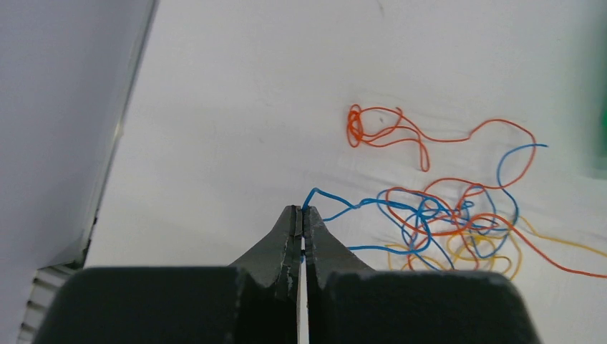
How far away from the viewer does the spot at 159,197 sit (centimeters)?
37.1 cm
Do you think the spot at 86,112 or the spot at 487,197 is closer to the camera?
The spot at 487,197
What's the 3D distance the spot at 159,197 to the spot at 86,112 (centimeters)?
14.2 cm
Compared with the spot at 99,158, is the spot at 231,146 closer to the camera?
Yes
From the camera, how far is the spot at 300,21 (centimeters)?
35.0 cm
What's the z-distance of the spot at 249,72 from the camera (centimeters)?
35.7 cm
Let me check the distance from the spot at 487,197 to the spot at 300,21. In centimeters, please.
27.4 cm
